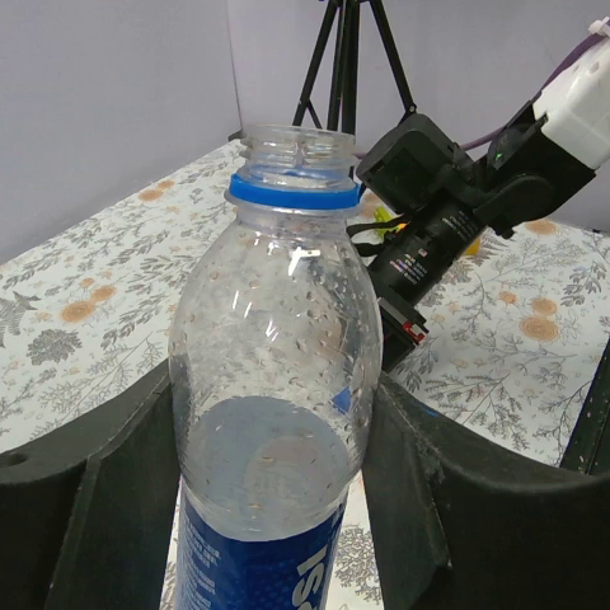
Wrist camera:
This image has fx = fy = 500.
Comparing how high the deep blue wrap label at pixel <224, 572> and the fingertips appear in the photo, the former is lower.
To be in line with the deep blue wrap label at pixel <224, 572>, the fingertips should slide 0.01 m left.
